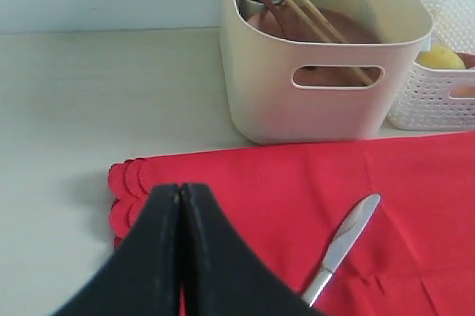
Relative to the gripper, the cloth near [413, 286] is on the right.
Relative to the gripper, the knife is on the right.
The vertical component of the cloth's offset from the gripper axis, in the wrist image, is 8 inches down.
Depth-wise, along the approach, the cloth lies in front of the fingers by 8 inches.
